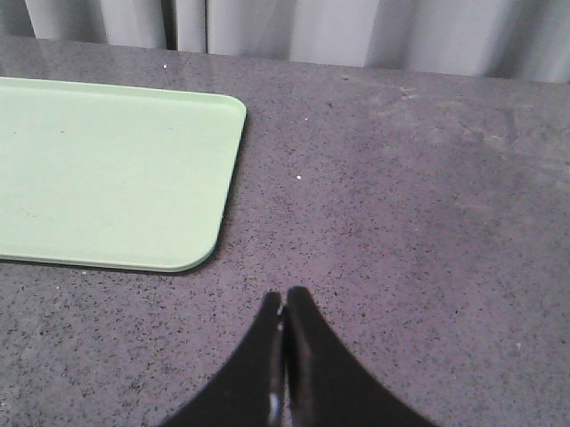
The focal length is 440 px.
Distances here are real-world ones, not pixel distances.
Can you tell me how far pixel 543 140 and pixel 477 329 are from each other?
0.294 metres

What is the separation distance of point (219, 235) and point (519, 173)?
0.321 meters

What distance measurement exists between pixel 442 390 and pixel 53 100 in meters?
0.496

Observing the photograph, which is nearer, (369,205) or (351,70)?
(369,205)

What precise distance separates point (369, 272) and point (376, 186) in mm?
110

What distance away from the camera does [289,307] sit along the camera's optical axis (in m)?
0.101

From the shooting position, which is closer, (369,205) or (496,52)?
(369,205)

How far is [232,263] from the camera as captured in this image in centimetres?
35.9

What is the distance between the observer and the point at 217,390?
71 millimetres

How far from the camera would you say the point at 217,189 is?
0.420 m

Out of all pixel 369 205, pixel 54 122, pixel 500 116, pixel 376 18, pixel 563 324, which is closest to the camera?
pixel 563 324

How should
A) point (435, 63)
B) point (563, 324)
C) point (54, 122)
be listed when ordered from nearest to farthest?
point (563, 324) → point (54, 122) → point (435, 63)

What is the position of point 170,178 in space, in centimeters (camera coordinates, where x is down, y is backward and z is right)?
(-2.4, -42.8, -10.9)

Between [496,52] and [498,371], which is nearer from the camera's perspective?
[498,371]

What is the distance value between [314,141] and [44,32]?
0.433 meters

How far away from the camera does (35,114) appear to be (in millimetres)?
490

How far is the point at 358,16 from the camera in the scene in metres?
0.582

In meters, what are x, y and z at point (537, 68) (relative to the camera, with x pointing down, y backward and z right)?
(-0.188, -0.616, 0.356)

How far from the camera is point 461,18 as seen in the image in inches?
22.71

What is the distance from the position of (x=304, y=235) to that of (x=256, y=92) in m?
0.248

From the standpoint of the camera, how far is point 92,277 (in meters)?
0.342

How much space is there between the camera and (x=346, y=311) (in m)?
0.332

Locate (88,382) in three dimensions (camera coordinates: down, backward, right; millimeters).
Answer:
(115, -284, -124)
